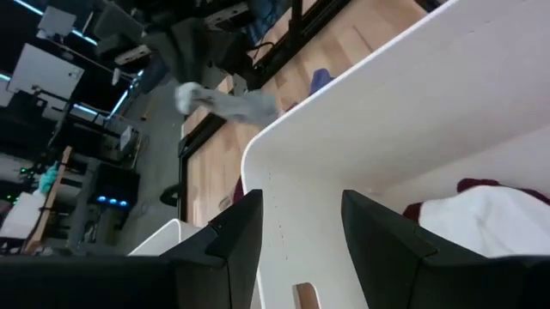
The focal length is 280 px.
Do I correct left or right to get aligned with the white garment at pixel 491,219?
right
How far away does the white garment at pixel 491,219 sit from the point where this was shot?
around 15.7 cm
